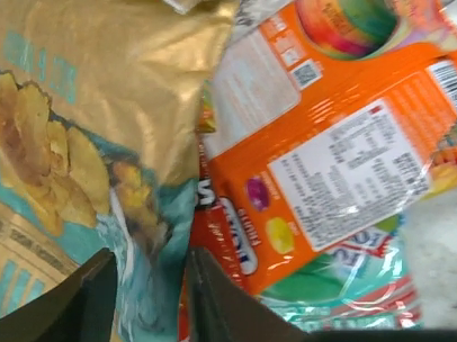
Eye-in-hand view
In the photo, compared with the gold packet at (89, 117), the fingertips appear lower.
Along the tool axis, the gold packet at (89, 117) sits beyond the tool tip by 5.8 cm.
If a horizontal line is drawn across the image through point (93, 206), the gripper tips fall below it.
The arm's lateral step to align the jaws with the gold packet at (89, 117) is 2.5 cm to the left.
